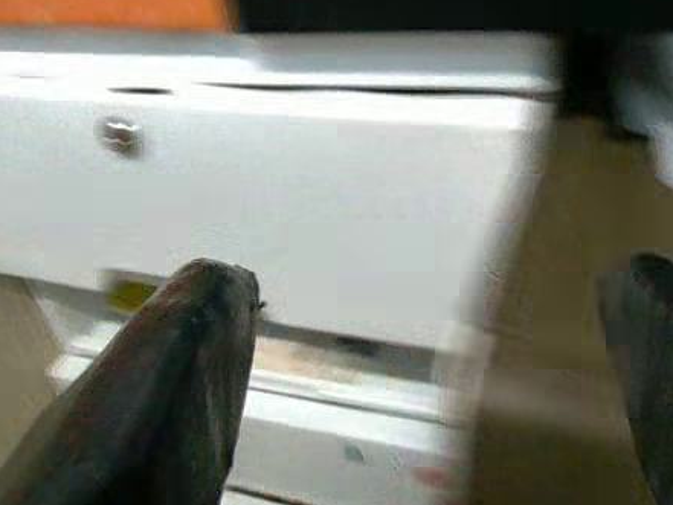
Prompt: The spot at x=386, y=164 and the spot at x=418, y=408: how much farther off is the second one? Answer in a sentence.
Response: That's about 13.2 cm.

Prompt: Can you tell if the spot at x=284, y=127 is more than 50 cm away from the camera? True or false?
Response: False.

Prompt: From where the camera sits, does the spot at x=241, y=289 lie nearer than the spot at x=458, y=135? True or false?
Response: True.

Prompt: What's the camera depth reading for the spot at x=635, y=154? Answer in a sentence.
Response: The spot at x=635, y=154 sits about 28.6 cm away.

